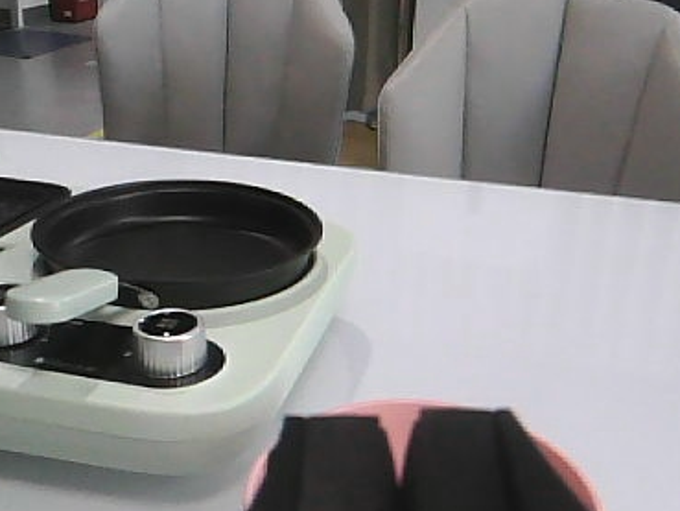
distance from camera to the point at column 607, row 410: 0.517 m
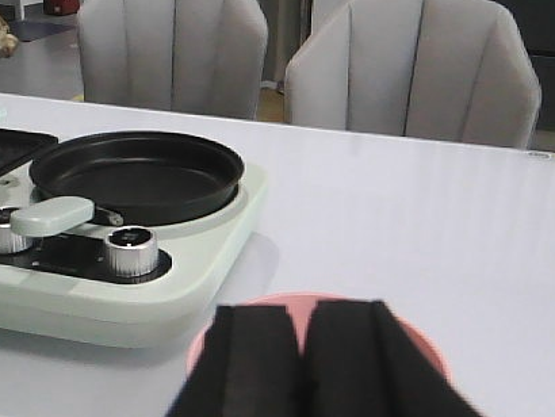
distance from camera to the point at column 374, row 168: 0.780 m
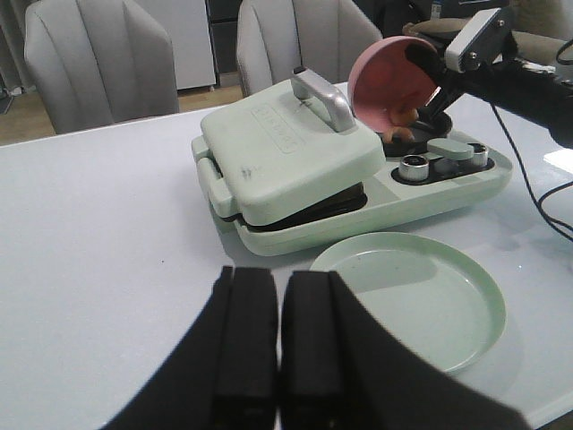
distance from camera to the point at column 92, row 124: 1.632 m
